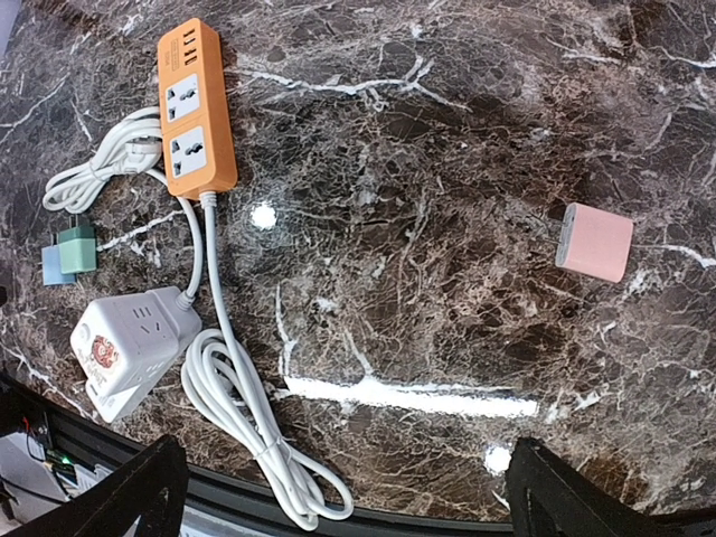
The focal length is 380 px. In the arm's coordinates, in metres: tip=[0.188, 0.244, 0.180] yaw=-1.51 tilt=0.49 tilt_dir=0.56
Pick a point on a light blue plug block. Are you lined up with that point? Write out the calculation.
Light blue plug block: at (53, 276)
Going straight down, the gripper lands at: (412, 340)
Error right in the picture ≈ -0.366 m
Error up in the picture ≈ 0.041 m
Picture right, in the arm's axes = (cos(yaw), sin(yaw)) = (cos(-1.51), sin(-1.51)) = (0.061, -0.998)
Picture up, in the arm's axes = (-sin(yaw), cos(yaw)) = (0.998, 0.061)
Move = error right × picture right + error up × picture up = -0.366 × (0.061, -0.998) + 0.041 × (0.998, 0.061) = (0.019, 0.368) m
Target = tip + move = (0.188, 0.244) + (0.019, 0.368) = (0.207, 0.612) m
Length of the move = √(0.019² + 0.368²) = 0.368 m
Lined up (within 0.02 m)? 0.368 ≥ 0.02, so no
